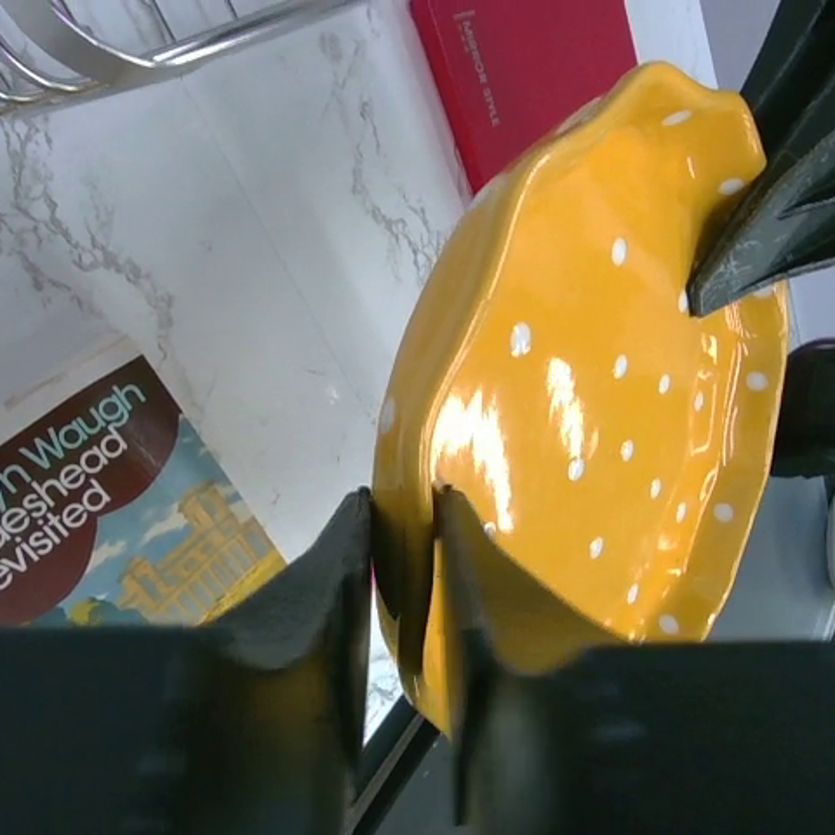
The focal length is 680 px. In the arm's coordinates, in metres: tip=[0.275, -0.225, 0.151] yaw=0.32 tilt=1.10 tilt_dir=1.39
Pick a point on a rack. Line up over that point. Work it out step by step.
Rack: pixel (16, 53)
Spot straight below the gripper: (178, 480)
Offset right in the picture ≈ -0.047 m
Offset up in the picture ≈ 0.140 m
Picture right, in the arm's axes = (cos(yaw), sin(yaw)) = (cos(0.32), sin(0.32)) = (0.949, 0.315)
Picture up, in the arm's axes = (-sin(yaw), cos(yaw)) = (-0.315, 0.949)
Move = offset right * picture right + offset up * picture up = -0.047 * (0.949, 0.315) + 0.140 * (-0.315, 0.949) = (-0.089, 0.118) m
Target = tip + move = (0.275, -0.225) + (-0.089, 0.118) = (0.186, -0.107) m
Length of the move = sqrt((-0.089)^2 + 0.118^2) = 0.148 m
Already lined up (within 0.02 m)? 0.148 >= 0.02, so no
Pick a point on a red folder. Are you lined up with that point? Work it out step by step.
Red folder: pixel (515, 65)
Spot straight below the gripper: (178, 480)
Offset right in the picture ≈ 0.200 m
Offset up in the picture ≈ 0.225 m
Picture right, in the arm's axes = (cos(yaw), sin(yaw)) = (cos(0.32), sin(0.32)) = (0.949, 0.315)
Picture up, in the arm's axes = (-sin(yaw), cos(yaw)) = (-0.315, 0.949)
Move = offset right * picture right + offset up * picture up = 0.200 * (0.949, 0.315) + 0.225 * (-0.315, 0.949) = (0.119, 0.277) m
Target = tip + move = (0.275, -0.225) + (0.119, 0.277) = (0.394, 0.052) m
Length of the move = sqrt(0.119^2 + 0.277^2) = 0.301 m
Lined up (within 0.02 m)? 0.301 >= 0.02, so no
